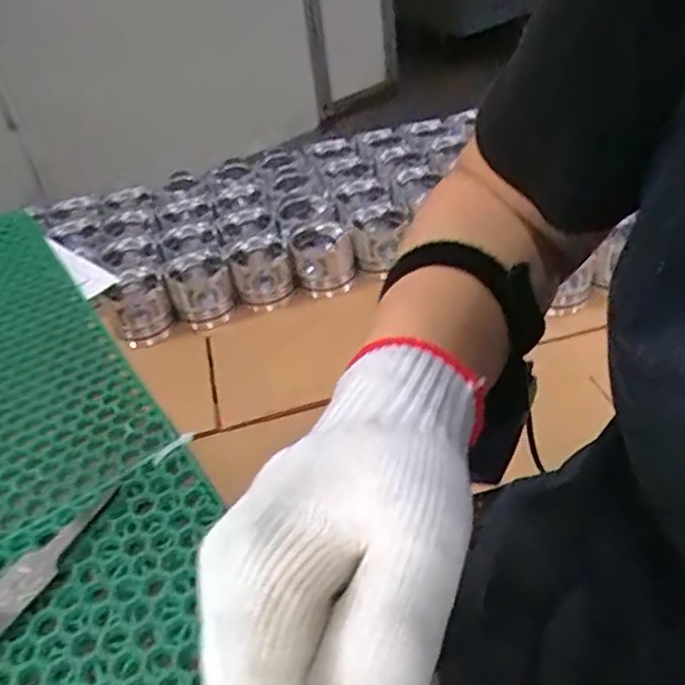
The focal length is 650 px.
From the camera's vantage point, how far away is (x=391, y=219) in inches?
39.16

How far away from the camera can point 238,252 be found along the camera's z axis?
0.991m

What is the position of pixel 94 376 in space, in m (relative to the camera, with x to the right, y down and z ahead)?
(-0.147, 0.020, 0.384)

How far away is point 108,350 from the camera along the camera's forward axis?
1.322 ft

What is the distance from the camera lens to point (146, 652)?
24.2 centimetres

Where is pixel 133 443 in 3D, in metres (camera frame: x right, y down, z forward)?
(-0.107, 0.052, 0.332)

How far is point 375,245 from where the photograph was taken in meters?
0.976

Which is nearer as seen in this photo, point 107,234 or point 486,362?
point 486,362

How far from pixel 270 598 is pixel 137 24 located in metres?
0.594

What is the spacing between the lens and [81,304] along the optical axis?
1.478 ft

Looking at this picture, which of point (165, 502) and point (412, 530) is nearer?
point (412, 530)

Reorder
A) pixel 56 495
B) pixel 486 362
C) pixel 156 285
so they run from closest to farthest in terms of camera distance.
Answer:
pixel 486 362 → pixel 56 495 → pixel 156 285

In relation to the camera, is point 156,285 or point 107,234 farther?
point 107,234

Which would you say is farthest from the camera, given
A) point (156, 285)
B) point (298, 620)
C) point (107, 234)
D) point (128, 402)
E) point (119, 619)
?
point (107, 234)

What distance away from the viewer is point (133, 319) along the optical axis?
931 mm

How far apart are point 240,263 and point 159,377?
0.213 m

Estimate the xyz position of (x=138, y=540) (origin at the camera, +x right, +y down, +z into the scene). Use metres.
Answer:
(-0.089, 0.086, 0.282)

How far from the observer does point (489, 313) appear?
0.280 m

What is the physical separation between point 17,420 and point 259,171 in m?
0.908

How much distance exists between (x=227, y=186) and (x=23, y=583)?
3.238ft

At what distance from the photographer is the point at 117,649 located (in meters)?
0.246

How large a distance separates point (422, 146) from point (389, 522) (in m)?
1.095

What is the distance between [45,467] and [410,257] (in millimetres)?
211
